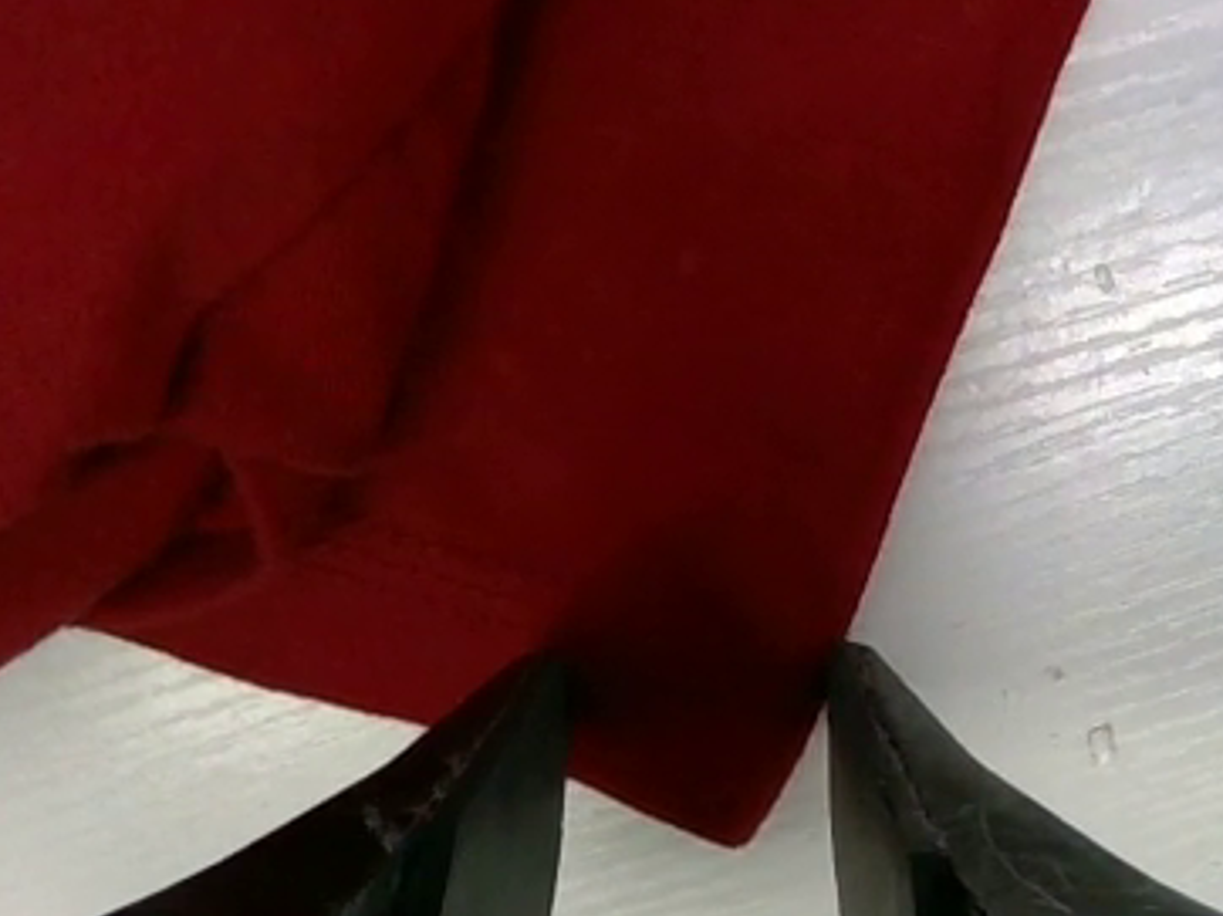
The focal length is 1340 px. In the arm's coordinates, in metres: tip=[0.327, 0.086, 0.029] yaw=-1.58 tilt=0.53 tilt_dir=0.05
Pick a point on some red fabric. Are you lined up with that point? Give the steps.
Red fabric: pixel (336, 194)
Going straight down, the gripper lands at: (698, 670)
Error right in the image: about -0.029 m
Error up in the image: about 0.056 m
Image right, in the arm's axes = (cos(yaw), sin(yaw)) = (cos(-1.58), sin(-1.58)) = (-0.009, -1.000)
Image up, in the arm's axes = (-sin(yaw), cos(yaw)) = (1.000, -0.009)
Move = error right * image right + error up * image up = -0.029 * (-0.009, -1.000) + 0.056 * (1.000, -0.009) = (0.056, 0.028) m
New position = tip + move = (0.327, 0.086) + (0.056, 0.028) = (0.383, 0.114) m
Distance to move = sqrt(0.056^2 + 0.028^2) = 0.063 m
Lined up (within 0.02 m)? 0.063 >= 0.02, so no
